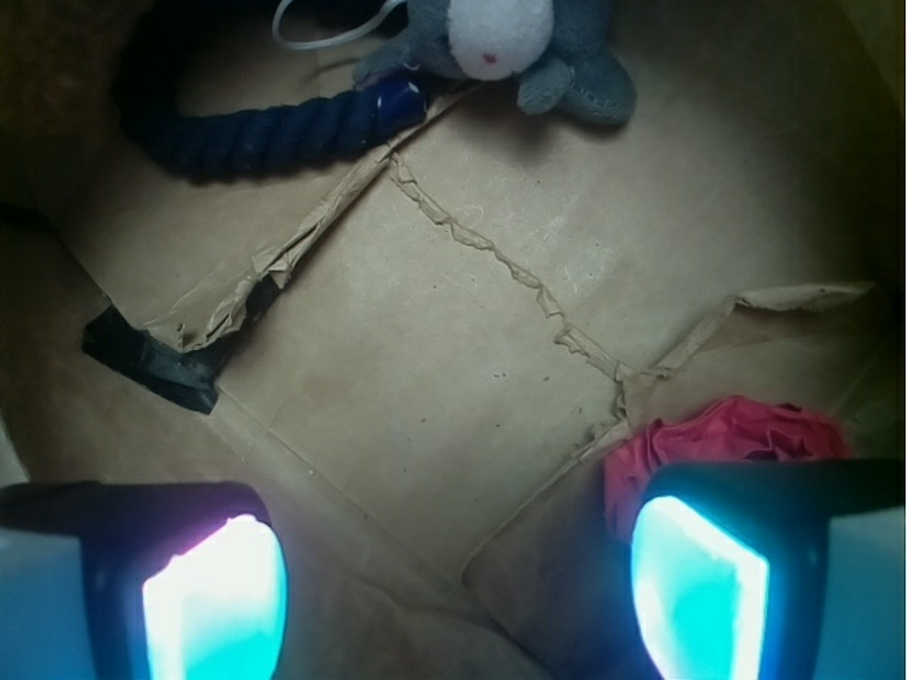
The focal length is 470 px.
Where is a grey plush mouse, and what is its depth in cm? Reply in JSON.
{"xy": [549, 43], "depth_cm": 10.9}
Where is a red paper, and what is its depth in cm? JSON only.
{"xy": [741, 428], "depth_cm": 11.9}
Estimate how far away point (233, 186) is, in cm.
15.1
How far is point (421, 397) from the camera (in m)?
0.150
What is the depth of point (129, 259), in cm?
15.5
